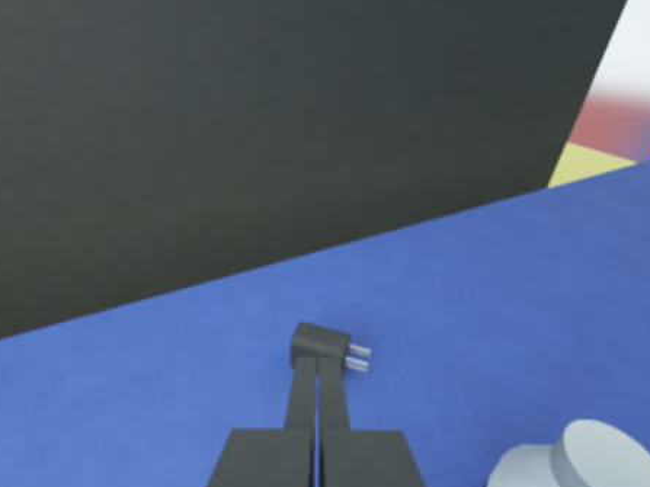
[request] Okay, pixel (499, 439) versus pixel (567, 13): which one's closer to the camera? Reply in plain English.
[reply] Should be pixel (499, 439).
[request] Compute the depth of the charger located at (325, 346) in camera coordinates. [cm] Reply in plain English.
[reply] About 26.9 centimeters from the camera.
[request] If you measured straight from the charger located at (325, 346) to pixel (45, 121) with a ruler, what would you get in cm? Reply in plain English.
[reply] Best guess: 41.3 centimeters.
[request] Tell me how far into the scene pixel (45, 121) sits, measured from the camera. [cm] Reply in plain English.
[reply] Roughly 39.2 centimeters.
[request] how far apart pixel (499, 439) and pixel (109, 140)
[cm] Reply in plain English.
[reply] They're about 51.6 centimeters apart.
[request] does pixel (109, 140) sit closer to the lens than pixel (144, 397) does
True or false?
[reply] False.
[request] What distance separates pixel (293, 150) from the camera in cm? Reply in plain English.
[reply] Roughly 57.5 centimeters from the viewpoint.
